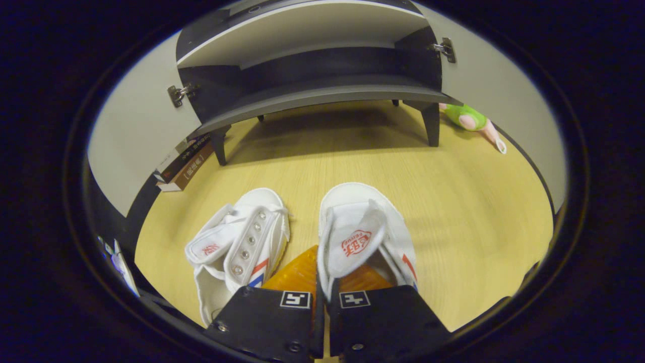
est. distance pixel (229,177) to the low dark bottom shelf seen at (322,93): 25.9 centimetres
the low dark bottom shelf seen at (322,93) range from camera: 20.0 centimetres
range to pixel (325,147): 30.8 centimetres
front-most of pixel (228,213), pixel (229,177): pixel (228,213)
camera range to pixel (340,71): 36.7 centimetres
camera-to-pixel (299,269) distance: 10.3 centimetres
